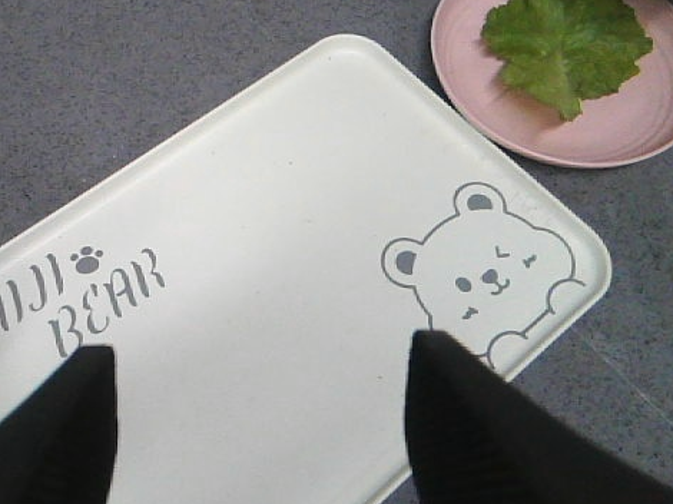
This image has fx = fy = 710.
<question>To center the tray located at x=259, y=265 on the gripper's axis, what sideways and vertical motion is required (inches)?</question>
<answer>right 0.2 inches; down 5.4 inches</answer>
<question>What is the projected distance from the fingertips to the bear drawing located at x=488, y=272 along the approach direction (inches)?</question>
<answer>12.3 inches</answer>
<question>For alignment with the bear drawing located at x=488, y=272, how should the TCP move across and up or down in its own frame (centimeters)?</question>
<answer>right 15.6 centimeters; down 14.0 centimeters</answer>
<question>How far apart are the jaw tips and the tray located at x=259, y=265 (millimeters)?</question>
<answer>344 millimeters</answer>
